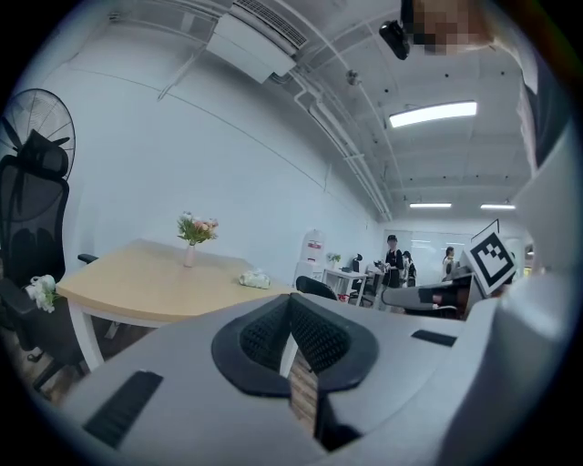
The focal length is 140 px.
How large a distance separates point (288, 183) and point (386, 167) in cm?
324.6

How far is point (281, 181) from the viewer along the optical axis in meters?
1.694

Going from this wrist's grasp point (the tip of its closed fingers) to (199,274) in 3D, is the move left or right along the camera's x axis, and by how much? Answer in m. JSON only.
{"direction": "left", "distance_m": 0.474}

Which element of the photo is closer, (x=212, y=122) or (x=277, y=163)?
(x=212, y=122)

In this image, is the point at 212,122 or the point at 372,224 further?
the point at 372,224

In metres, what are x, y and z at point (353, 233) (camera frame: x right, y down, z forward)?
(1.524, 0.083, 3.144)

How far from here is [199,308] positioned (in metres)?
0.336

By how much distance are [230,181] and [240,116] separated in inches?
32.05

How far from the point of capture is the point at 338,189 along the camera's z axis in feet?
8.551

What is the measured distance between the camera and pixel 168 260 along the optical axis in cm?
60.4

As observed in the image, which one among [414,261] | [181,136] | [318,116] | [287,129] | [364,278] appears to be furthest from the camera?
[414,261]

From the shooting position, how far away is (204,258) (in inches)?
37.44

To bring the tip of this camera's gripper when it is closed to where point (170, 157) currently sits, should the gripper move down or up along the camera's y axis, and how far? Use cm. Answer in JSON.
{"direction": "up", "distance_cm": 68.7}

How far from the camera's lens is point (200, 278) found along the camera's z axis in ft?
1.857

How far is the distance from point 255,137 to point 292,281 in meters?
1.938

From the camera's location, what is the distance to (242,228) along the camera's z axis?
1.388 meters

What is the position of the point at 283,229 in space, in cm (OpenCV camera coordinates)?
(-9.1, -0.3, 174.5)

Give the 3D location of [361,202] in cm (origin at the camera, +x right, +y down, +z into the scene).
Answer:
(188.7, -74.1, 341.1)

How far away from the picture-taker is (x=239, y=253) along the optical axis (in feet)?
4.484

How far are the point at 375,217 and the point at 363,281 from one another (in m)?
2.952

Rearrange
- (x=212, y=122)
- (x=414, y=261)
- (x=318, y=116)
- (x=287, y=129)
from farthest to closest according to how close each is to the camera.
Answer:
(x=414, y=261) > (x=287, y=129) > (x=318, y=116) > (x=212, y=122)

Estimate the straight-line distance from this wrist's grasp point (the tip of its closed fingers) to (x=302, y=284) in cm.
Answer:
116.2

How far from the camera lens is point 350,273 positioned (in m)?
2.270

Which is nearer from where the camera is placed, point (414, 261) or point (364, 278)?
point (364, 278)

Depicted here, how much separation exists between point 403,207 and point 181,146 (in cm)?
597.2

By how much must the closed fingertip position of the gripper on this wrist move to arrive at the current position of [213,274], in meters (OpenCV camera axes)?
(-0.432, 0.191, 0.568)

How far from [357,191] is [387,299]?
11.930 feet
